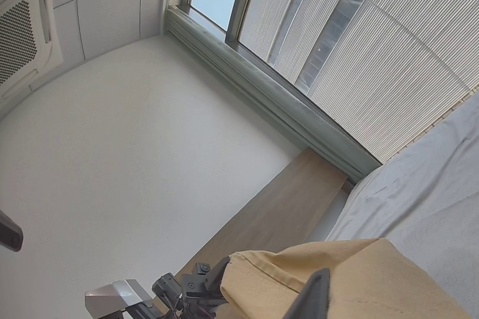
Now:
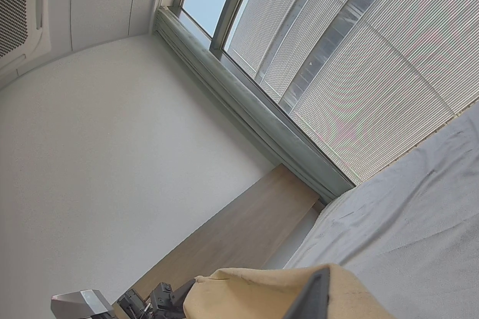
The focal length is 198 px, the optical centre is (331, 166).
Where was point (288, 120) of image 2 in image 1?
[312, 104]
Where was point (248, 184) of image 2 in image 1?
[278, 169]
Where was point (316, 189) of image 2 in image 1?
[344, 169]
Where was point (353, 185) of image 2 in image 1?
[380, 164]
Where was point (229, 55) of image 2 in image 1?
[245, 46]
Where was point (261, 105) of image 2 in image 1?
[285, 91]
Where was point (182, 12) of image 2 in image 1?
[191, 9]
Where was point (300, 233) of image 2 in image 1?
[332, 213]
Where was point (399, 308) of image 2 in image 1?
[455, 258]
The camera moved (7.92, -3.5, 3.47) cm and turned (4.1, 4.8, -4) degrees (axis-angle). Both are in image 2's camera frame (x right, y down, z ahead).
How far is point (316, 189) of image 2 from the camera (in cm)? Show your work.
Same point in image 1: (344, 169)
Lens distortion: small
Without the rotation = (344, 169) rotated by (-4.1, -4.8, 4) degrees = (327, 184)
Parallax in x = 327 - 316 = 11 px
Pixels from centre = 327 - 331 = -4 px
Depth = (focal length · move right - pixels from centre · move ahead) / parallax = (198 · 7.92 - (-4) · 3.47) / 11 = (1568.16 - (-13.88)) / 11 = 1582.04 / 11 = 143.8 cm
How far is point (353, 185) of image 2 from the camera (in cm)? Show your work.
Same point in image 1: (380, 164)
Lens distortion: small
Without the rotation = (380, 164) rotated by (-4.1, -4.8, 4) degrees = (362, 181)
Parallax in x = 362 - 353 = 9 px, too small to triangulate
Estimated depth ≈ 138.1 cm
